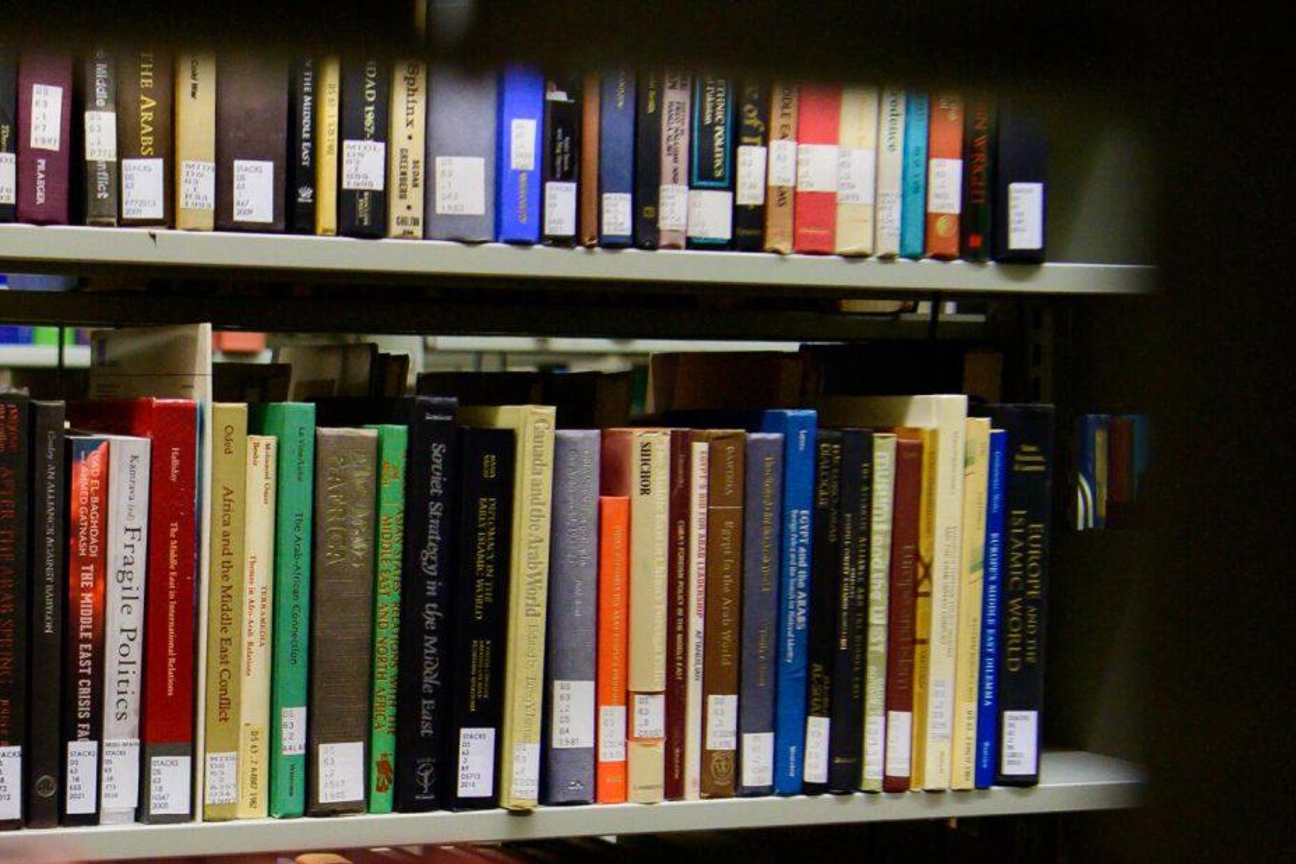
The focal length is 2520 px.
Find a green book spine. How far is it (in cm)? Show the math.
Location: (289, 602)
Edge pixels: (289, 404), (289, 815)
Span in pixels = 815 - 404 = 411 px
Physical span ≈ 23.1 cm
Depth = focal length * physical span / span in pixels = 2520 * 23.1 / 411 = 141.6 cm
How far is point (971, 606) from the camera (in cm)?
154.3
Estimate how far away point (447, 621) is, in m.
1.447
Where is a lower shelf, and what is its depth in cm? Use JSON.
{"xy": [550, 822], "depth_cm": 145.5}
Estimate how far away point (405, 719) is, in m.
1.439
